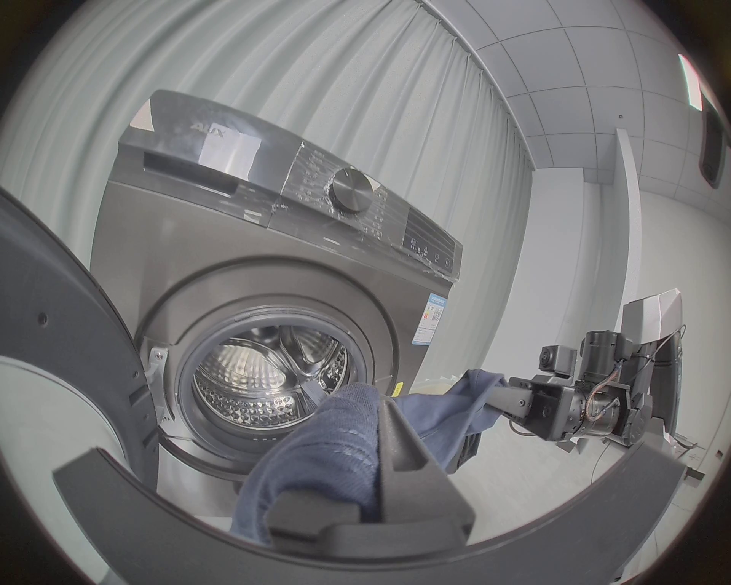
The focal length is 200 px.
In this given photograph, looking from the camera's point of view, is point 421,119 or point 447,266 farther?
point 421,119

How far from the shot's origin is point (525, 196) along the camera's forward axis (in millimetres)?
1868

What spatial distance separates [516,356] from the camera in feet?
6.04

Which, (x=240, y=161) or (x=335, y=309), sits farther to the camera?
(x=335, y=309)

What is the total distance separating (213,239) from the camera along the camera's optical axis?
7.02 inches

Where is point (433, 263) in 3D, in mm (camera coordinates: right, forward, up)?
(124, 347, 51)

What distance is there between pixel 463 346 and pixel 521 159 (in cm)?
230.4

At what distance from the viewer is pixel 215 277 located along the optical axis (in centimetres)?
19.6

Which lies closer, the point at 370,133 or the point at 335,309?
the point at 335,309

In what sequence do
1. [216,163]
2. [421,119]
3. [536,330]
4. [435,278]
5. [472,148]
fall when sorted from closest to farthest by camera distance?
[216,163], [435,278], [421,119], [472,148], [536,330]

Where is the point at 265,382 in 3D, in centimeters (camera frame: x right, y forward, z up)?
(-31.1, 54.0, -28.4)

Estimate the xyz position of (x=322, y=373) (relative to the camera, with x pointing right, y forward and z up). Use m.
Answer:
(-0.144, 0.631, -0.276)

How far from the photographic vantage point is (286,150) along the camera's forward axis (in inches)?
7.48

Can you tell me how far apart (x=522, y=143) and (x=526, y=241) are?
1.25m

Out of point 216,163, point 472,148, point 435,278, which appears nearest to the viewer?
point 216,163

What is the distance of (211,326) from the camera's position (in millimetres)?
202

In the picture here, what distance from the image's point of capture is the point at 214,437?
0.764 feet

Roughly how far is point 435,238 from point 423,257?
0.05 meters

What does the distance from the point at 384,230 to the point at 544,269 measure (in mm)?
2517

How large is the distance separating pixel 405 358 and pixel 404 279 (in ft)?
0.56

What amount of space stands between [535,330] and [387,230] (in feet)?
7.91

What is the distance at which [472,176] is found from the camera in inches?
47.29

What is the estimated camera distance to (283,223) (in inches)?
8.32
